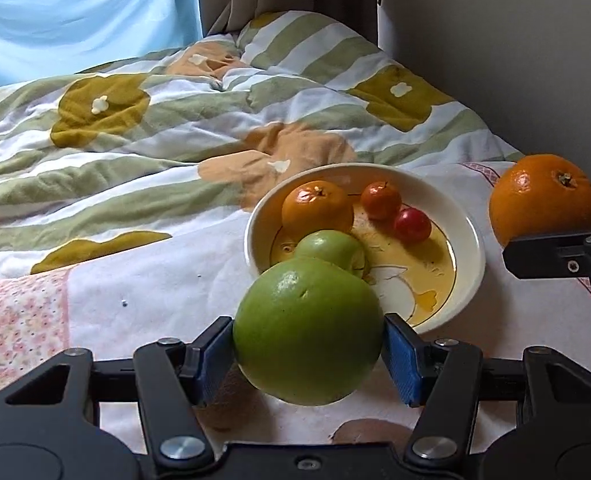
Say how much deeper point 145,43 sits than point 303,455. Roughly is fine. Answer: 49in
Report the depth value at point 382,297. Roughly is fine. Answer: 13in
depth check: point 68,262 beyond point 145,110? Answer: no
What is the distance between the camera and point 218,209? Roughly is fine. Answer: 27in
